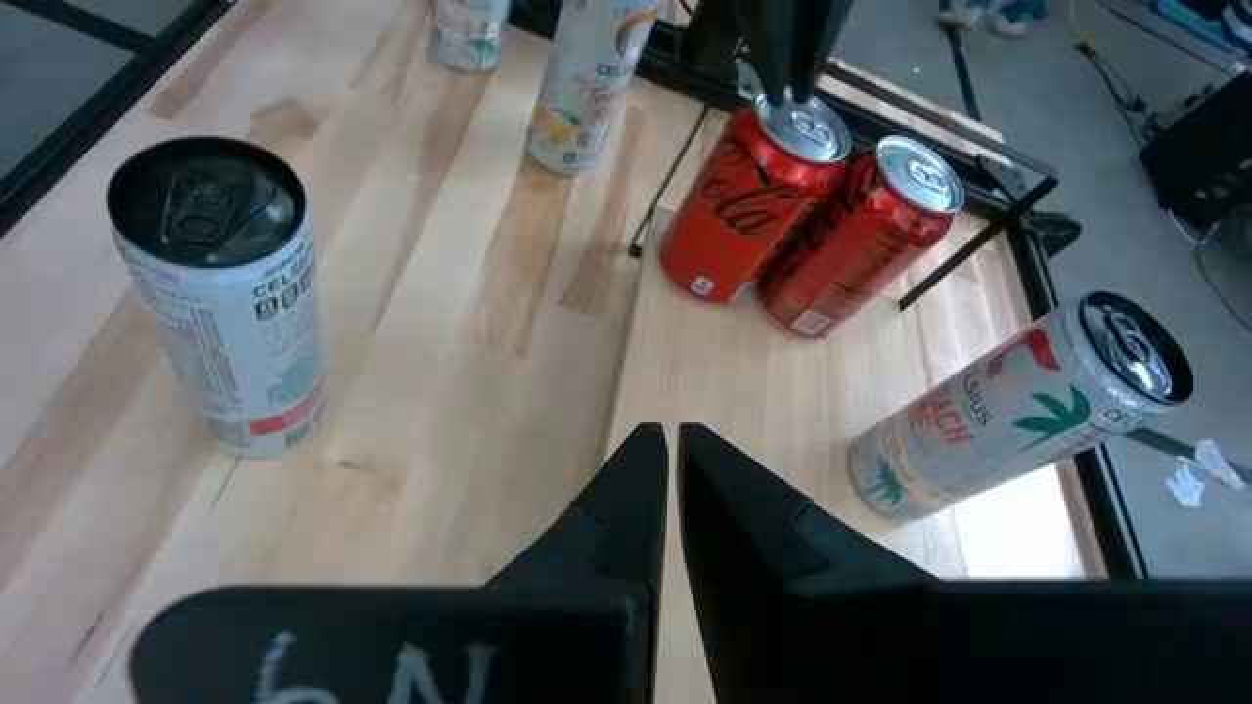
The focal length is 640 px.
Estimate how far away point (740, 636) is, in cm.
7.1
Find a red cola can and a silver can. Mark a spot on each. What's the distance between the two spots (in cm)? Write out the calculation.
Red cola can: pixel (885, 221), depth ≈ 32.5 cm
Silver can: pixel (562, 126), depth ≈ 44.5 cm
Gap across the image ≈ 19.8 cm
Depth gap = 44.5 - 32.5 = 12.0 cm
Distance = √(gap across the image² + depth gap²) = √(19.8² + 12.0²) = 23.2 cm
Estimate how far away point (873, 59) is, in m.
2.690
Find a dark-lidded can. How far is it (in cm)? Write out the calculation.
Location: (206, 196)
Edges: (161, 324), (314, 254)
Apparent size = √((314 - 161)² + (324 - 254)²) = 168 px
Physical size ≈ 5.4 cm
Distance from the camera = focal length × physical size / apparent size = 640 × 5.4 / 168 = 20.6 cm
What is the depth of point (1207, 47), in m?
3.770
